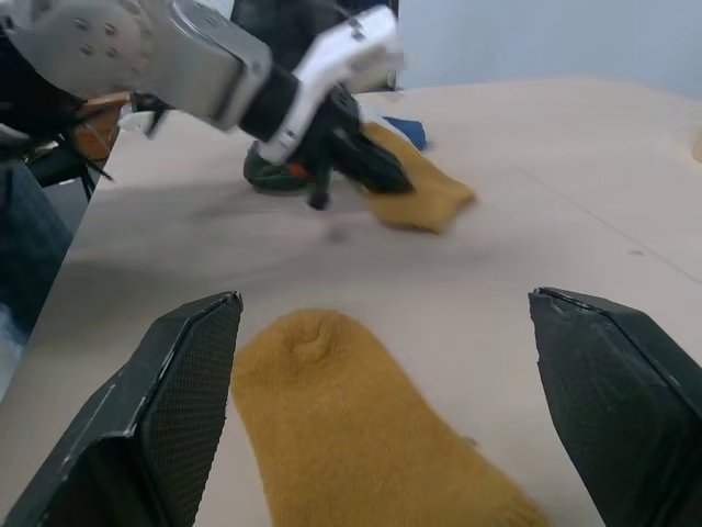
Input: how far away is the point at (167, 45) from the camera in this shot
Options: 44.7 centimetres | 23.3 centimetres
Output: 23.3 centimetres
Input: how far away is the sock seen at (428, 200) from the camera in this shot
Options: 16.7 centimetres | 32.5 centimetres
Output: 32.5 centimetres
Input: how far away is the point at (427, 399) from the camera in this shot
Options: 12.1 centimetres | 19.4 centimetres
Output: 19.4 centimetres
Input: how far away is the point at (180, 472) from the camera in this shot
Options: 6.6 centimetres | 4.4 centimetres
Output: 6.6 centimetres
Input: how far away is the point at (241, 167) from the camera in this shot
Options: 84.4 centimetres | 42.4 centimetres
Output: 42.4 centimetres
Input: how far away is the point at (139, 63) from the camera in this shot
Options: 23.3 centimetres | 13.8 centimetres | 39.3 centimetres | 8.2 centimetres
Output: 23.3 centimetres
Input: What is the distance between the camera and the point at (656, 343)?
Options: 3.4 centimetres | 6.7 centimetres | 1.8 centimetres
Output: 6.7 centimetres
